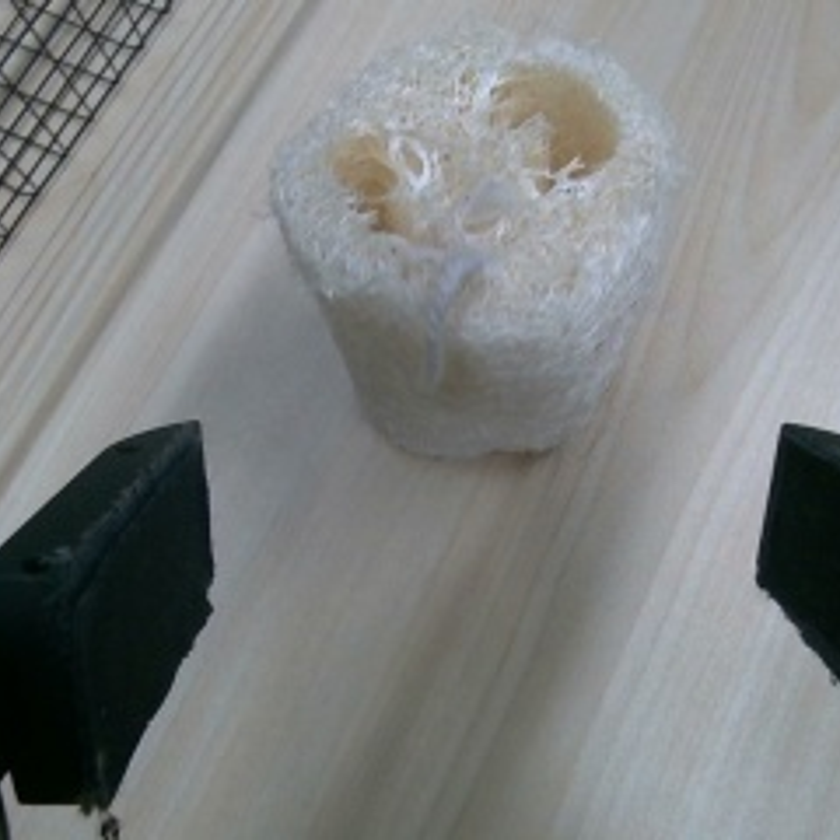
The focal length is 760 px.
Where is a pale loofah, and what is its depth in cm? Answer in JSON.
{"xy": [474, 183], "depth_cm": 11.3}
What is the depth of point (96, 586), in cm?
6.9
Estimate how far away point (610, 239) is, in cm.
10.6
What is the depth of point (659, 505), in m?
0.178
